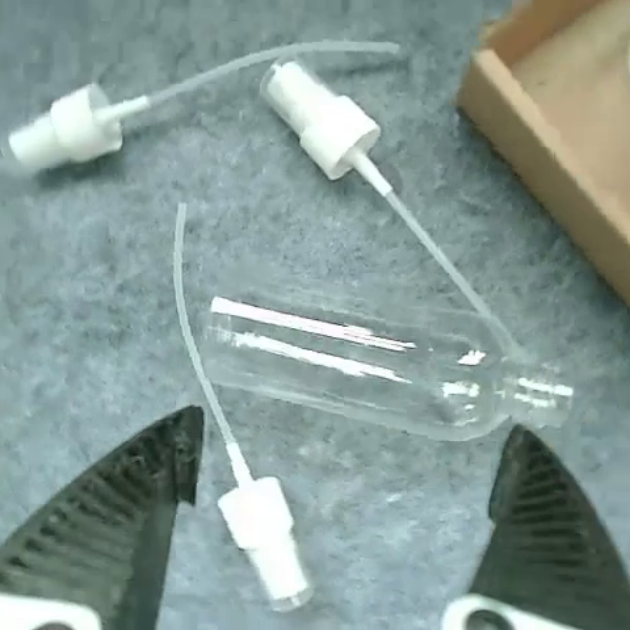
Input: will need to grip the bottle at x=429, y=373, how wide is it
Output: 0.042m.
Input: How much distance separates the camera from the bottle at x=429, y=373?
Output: 0.207m.
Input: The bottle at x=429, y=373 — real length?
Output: 0.129m.
